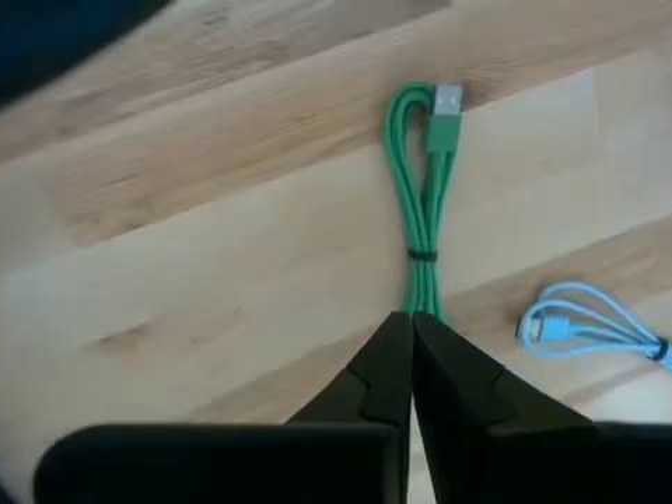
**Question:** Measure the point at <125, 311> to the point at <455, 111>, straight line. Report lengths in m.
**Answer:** 0.171 m

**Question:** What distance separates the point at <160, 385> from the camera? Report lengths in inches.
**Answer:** 8.9 in or so.

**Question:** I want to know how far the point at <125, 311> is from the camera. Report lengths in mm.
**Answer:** The camera is 213 mm from the point at <125, 311>.

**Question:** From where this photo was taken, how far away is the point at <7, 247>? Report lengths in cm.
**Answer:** The camera is 19.8 cm from the point at <7, 247>.

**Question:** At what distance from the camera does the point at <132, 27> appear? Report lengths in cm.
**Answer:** 17.6 cm from the camera.

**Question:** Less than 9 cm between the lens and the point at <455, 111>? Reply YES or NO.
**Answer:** NO

